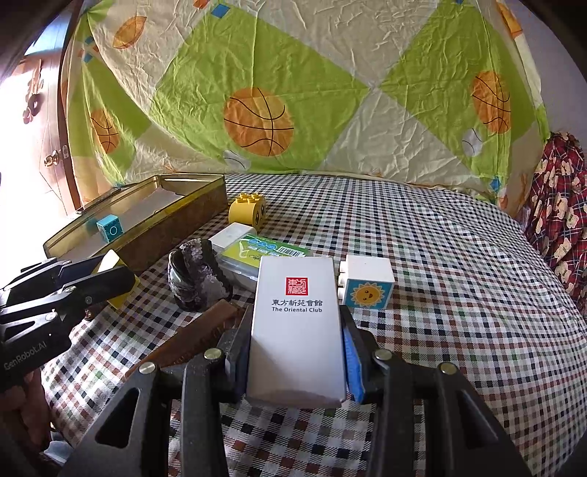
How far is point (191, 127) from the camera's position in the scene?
0.434m

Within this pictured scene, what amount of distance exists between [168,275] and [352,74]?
0.459m

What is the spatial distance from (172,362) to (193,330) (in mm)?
27

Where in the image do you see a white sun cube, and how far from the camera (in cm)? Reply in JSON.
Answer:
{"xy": [367, 286], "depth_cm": 16.3}

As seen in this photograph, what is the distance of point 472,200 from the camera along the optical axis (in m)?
0.375

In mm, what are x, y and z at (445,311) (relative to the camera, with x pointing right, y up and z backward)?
(134, -53, -165)

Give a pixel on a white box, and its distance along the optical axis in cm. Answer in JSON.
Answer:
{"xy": [297, 323], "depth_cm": 9.7}

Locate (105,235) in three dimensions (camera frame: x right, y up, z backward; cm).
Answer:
(-28.0, 2.6, -24.3)

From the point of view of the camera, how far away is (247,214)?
0.259 metres

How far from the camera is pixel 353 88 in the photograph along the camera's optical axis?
349mm

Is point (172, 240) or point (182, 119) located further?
point (182, 119)

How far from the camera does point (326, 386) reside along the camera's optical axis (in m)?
0.078

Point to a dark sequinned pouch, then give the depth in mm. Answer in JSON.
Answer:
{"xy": [198, 278], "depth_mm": 166}

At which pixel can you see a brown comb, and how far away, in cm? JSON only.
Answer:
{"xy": [194, 337], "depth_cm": 12.4}

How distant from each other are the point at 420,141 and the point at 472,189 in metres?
0.180

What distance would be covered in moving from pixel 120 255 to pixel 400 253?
305mm

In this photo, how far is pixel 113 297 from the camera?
0.109 metres

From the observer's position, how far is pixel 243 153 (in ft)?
1.526

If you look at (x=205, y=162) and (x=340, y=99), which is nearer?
(x=340, y=99)

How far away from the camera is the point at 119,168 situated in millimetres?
492

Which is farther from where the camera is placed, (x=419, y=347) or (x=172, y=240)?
(x=172, y=240)
